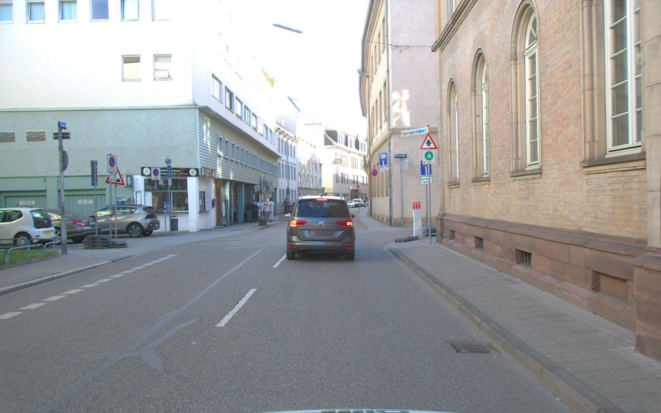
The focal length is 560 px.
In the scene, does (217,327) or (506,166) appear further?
(506,166)

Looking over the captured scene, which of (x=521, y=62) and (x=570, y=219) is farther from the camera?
(x=521, y=62)

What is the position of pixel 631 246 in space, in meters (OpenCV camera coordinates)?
(3.29, 0.46, 6.20)

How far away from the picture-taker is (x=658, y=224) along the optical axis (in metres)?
5.04

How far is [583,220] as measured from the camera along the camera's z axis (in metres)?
7.46

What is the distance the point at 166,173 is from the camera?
2945cm

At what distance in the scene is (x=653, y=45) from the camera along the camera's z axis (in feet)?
16.6

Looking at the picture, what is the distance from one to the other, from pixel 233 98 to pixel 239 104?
2.60 m

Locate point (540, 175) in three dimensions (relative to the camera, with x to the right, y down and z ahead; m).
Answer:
(3.31, -0.42, 8.97)

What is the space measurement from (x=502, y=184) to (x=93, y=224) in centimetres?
1776

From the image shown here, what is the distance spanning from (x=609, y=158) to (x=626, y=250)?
141 cm

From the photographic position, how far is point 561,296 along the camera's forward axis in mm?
7894

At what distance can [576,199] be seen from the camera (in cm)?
765

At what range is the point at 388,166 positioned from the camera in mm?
29420

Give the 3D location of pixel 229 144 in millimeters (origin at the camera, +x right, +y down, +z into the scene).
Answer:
(-7076, -3733, 36803)

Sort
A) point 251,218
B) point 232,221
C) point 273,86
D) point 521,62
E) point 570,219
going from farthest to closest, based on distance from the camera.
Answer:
point 273,86 > point 251,218 > point 232,221 > point 521,62 > point 570,219

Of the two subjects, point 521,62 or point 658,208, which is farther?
point 521,62

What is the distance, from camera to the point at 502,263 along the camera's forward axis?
10769mm

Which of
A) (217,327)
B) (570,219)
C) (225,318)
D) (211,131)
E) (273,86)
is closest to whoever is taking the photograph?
(217,327)

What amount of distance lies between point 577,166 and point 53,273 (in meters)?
11.5

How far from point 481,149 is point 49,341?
32.8 feet

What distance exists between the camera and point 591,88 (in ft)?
23.5

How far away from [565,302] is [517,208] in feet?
9.93
